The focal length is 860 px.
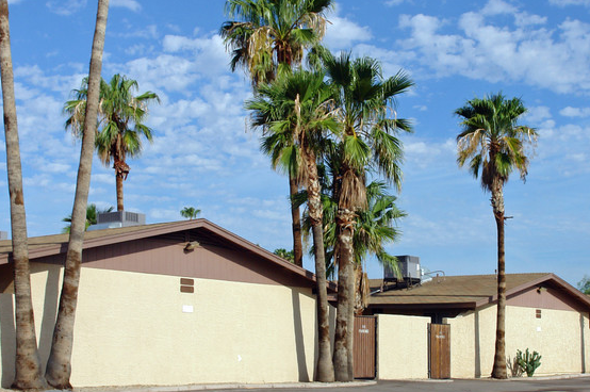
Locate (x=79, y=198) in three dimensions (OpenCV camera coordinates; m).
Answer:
(-4.48, 0.08, 18.83)

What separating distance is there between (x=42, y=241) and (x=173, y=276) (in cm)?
388

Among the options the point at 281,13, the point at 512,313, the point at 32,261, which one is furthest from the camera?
the point at 512,313

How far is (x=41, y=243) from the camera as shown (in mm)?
22724

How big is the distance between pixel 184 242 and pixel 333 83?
6.32m

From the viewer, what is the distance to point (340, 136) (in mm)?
24388

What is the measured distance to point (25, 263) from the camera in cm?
1823

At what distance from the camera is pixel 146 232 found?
21117 millimetres

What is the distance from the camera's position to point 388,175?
84.8ft

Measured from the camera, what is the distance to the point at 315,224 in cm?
2403

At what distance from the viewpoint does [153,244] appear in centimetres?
2191

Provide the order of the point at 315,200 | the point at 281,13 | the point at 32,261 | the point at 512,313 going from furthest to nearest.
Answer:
the point at 512,313
the point at 281,13
the point at 315,200
the point at 32,261

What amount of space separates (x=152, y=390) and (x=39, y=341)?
2.69m

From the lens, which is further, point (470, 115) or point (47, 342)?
point (470, 115)

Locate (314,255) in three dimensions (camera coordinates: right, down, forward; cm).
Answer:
(56, 165, 2421)

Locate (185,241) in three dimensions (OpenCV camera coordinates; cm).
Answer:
(-278, 118, 2275)

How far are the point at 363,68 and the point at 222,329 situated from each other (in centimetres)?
828

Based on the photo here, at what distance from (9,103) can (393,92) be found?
10825 millimetres

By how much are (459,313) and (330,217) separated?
7730 millimetres

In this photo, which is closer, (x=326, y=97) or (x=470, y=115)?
(x=326, y=97)

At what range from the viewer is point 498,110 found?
30.6m

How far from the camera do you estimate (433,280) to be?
3873 cm

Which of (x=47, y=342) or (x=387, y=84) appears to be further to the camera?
(x=387, y=84)
